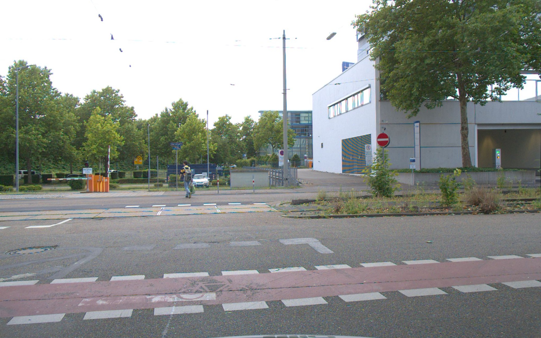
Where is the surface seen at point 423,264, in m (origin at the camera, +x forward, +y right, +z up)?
(6.87, 2.24, -1.41)

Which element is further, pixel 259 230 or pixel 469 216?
pixel 469 216

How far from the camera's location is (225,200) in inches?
801

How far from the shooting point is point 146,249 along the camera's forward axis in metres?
8.34

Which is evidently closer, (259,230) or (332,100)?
(259,230)

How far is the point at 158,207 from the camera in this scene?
17.5 m

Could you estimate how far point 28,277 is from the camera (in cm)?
630

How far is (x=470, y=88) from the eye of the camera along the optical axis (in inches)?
1211

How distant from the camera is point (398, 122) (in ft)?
123

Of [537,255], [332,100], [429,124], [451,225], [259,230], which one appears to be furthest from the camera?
[332,100]

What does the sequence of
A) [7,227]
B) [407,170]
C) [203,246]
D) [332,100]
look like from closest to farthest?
[203,246] → [7,227] → [407,170] → [332,100]

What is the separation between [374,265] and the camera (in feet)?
22.6

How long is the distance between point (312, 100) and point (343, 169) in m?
16.2

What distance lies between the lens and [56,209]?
17266mm

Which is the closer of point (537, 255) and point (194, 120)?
point (537, 255)

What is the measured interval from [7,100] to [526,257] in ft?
231

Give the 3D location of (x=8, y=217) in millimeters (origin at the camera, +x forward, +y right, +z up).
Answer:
(15180, -8885, -1627)

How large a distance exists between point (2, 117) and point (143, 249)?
65.5 meters

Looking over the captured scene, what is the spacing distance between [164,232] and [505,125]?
37.5m

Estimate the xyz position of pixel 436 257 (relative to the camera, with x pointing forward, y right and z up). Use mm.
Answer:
(7385, 2629, -1403)

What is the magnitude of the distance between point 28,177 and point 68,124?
11.3 meters

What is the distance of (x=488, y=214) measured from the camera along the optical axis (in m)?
13.3

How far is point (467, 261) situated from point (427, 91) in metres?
23.4
